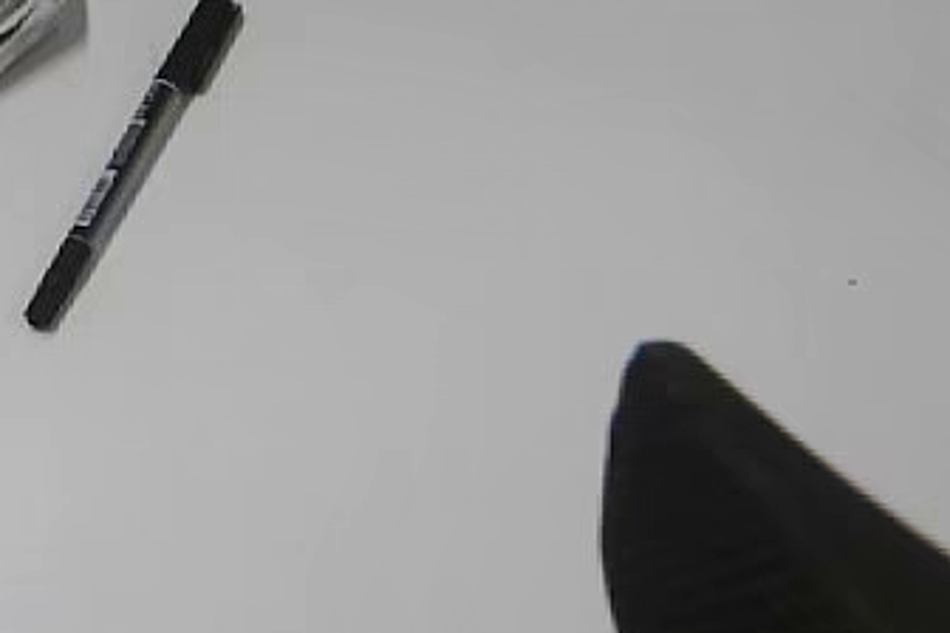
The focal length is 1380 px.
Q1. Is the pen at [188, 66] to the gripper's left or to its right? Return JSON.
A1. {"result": "left"}

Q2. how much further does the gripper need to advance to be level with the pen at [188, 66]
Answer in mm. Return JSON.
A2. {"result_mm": 316}

